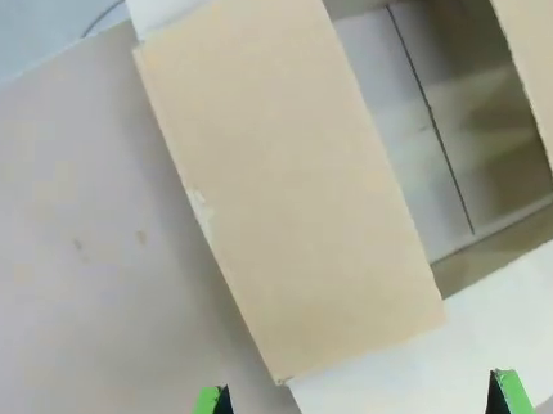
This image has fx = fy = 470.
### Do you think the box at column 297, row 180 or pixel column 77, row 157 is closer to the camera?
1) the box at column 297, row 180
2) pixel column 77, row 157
1) the box at column 297, row 180

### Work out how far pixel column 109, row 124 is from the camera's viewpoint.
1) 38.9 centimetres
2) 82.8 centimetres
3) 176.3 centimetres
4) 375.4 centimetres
1) 38.9 centimetres

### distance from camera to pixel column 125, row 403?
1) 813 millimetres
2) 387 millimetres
2) 387 millimetres

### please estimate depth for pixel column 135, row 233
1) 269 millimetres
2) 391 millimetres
2) 391 millimetres

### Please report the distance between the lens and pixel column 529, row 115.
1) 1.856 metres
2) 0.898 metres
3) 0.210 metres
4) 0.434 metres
4) 0.434 metres

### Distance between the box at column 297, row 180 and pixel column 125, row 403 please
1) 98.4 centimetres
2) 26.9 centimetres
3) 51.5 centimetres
2) 26.9 centimetres

